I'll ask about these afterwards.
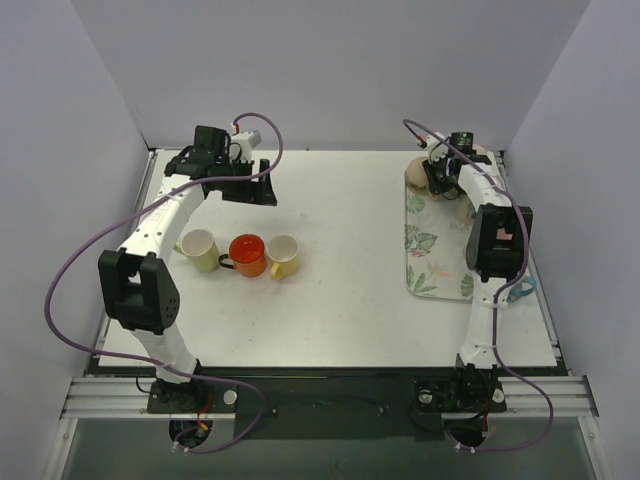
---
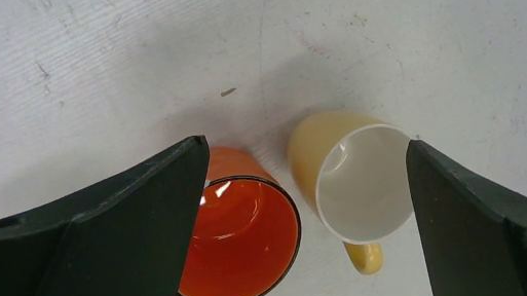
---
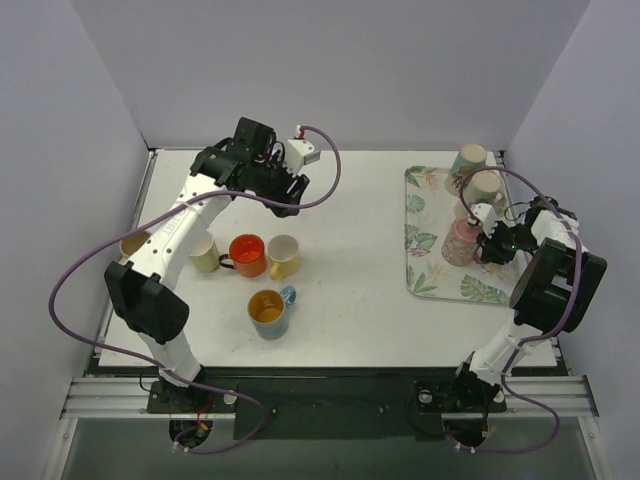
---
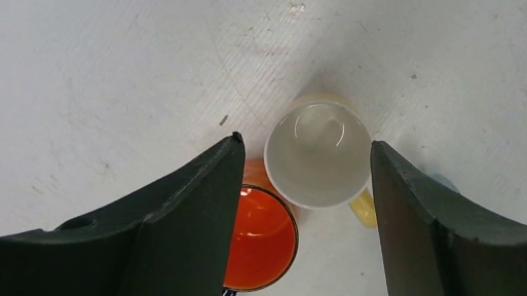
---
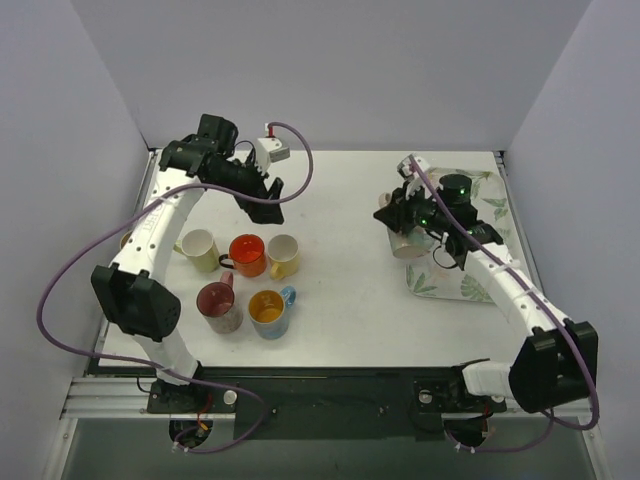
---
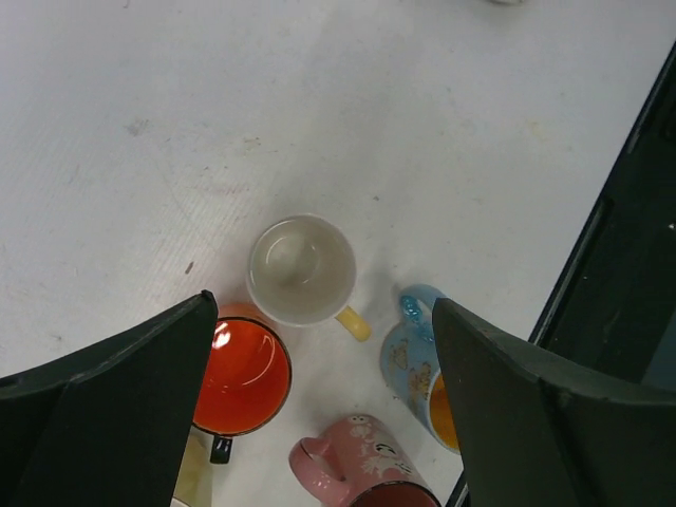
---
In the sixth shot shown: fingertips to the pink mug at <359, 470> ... 22 centimetres
